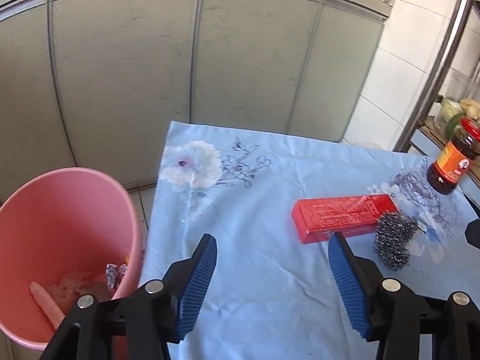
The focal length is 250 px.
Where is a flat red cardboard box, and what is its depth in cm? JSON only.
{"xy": [344, 218], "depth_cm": 26.0}
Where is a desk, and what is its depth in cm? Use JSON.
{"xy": [260, 338], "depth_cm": 17.3}
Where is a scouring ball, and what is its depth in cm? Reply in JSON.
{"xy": [395, 238], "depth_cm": 23.2}
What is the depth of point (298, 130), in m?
1.037
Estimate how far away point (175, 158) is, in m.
0.297
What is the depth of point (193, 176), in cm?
28.6
